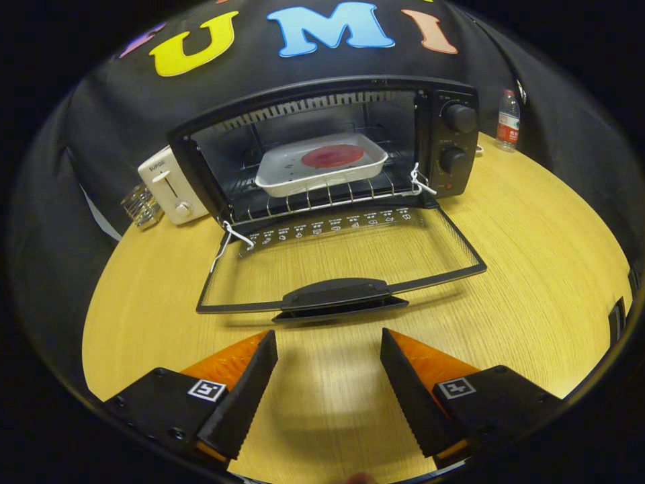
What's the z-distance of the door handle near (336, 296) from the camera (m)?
Estimated at 0.161 m.
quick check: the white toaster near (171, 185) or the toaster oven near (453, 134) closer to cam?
Looks like the toaster oven.
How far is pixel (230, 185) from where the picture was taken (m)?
About 0.258 m.
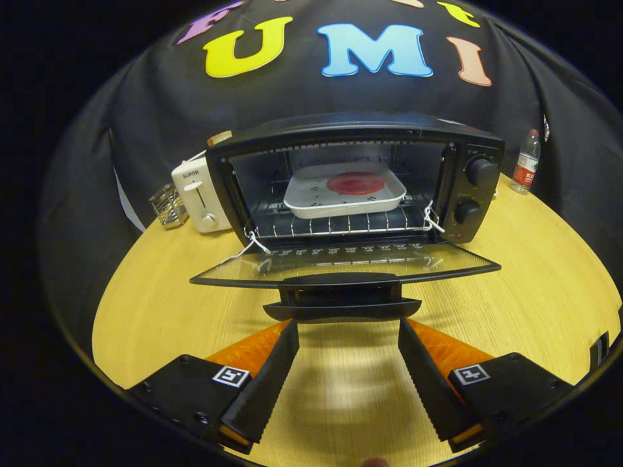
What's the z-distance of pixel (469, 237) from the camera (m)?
Estimated at 0.243 m.
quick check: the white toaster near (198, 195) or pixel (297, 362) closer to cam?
Looks like pixel (297, 362).
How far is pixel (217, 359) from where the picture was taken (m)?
About 0.087 m.
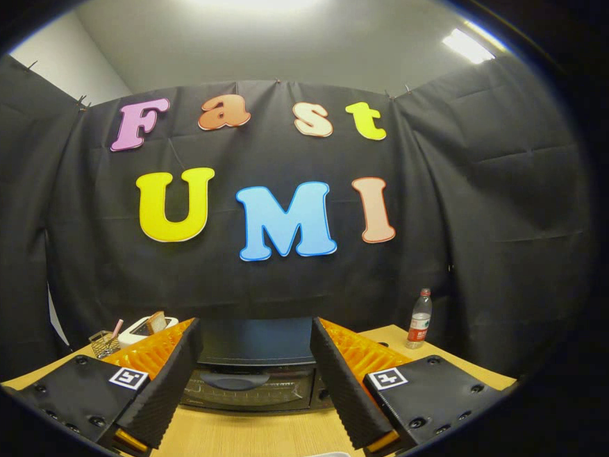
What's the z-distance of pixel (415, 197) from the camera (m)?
Estimated at 0.947 m.
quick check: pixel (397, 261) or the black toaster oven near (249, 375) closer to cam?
Looks like the black toaster oven near (249, 375).
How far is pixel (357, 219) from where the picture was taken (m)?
About 0.892 m.
